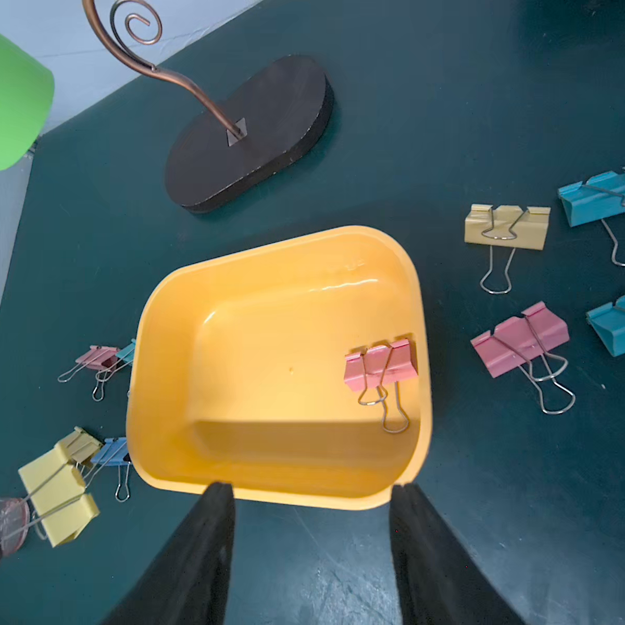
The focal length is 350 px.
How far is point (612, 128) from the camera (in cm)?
25.0
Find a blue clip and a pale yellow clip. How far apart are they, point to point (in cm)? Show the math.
Blue clip: at (611, 194), depth ~ 22.0 cm
Pale yellow clip: at (530, 224), depth ~ 24.0 cm
Gap in the image plane ~ 4.0 cm
Depth gap = 24.0 - 22.0 = 2.0 cm
Total distance = sqrt(gap in the image plane**2 + depth gap**2) = sqrt(4.0**2 + 2.0**2) = 4.5 cm
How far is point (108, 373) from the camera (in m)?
0.421
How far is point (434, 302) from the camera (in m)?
0.274
